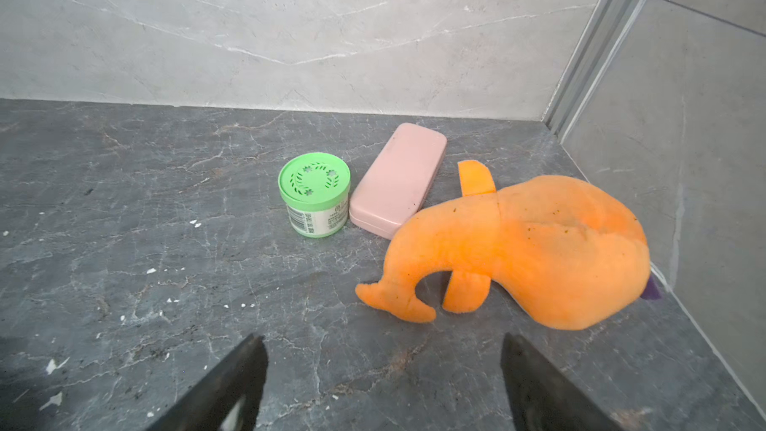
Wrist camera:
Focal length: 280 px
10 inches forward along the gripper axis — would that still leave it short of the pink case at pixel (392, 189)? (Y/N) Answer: N
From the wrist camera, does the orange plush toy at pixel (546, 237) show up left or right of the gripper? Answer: right
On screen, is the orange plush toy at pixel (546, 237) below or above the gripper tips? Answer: above
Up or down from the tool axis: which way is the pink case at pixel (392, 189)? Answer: down
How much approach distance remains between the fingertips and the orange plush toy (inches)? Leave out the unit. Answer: 4.4
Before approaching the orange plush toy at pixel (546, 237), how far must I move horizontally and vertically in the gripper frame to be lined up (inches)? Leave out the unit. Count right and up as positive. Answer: [4.6, -1.6]
